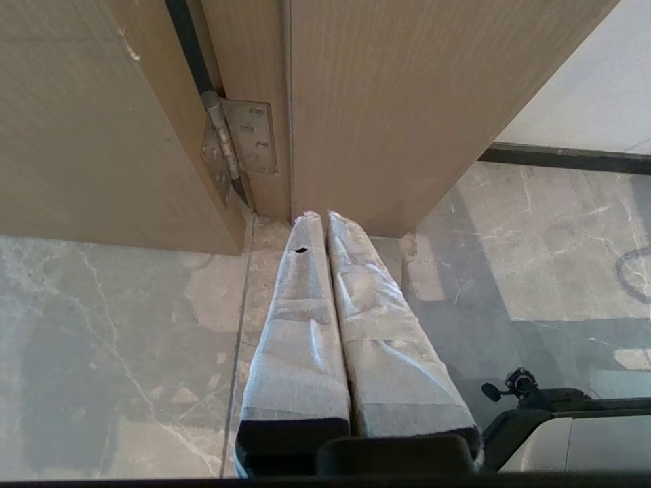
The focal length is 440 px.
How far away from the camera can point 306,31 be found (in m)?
0.291

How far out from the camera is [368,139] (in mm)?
429

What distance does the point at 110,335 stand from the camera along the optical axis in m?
0.639

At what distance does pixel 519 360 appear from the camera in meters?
0.695

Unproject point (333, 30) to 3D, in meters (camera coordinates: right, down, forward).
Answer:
(0.004, -0.138, 0.290)

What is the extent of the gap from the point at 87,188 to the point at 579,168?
0.755m

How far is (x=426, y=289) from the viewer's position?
0.716 m

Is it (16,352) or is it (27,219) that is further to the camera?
(16,352)

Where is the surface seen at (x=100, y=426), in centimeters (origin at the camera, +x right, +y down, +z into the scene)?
(-32.4, 26.3, 60.5)

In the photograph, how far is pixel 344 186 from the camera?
0.541m

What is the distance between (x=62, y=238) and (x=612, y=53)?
76.9 centimetres

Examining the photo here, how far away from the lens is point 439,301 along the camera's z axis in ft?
2.335

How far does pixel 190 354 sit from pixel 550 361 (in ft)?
1.781

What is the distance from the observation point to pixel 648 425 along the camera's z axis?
0.434 metres

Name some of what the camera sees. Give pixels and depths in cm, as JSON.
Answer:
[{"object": "wooden door", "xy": [21, 123], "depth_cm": 31.0}, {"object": "marble-look floor tiles", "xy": [21, 352], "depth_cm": 62.4}, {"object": "hinge", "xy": [241, 138], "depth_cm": 46.3}]

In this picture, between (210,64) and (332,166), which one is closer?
(210,64)

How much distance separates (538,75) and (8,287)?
740 millimetres

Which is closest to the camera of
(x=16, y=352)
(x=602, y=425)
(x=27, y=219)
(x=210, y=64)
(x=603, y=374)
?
(x=210, y=64)
